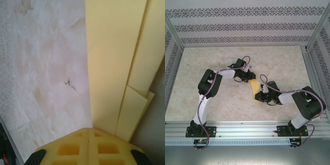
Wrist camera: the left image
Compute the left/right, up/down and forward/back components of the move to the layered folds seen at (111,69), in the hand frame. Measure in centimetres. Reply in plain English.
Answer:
Seen from the gripper's frame, the fingertips reach the layered folds seen at (111,69) by moving 1.1 centimeters to the right, 4.9 centimeters up and 0.2 centimeters back.
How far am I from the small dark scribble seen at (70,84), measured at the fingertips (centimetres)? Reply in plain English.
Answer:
Distance from the fingertips to the small dark scribble seen at (70,84): 4.2 centimeters.
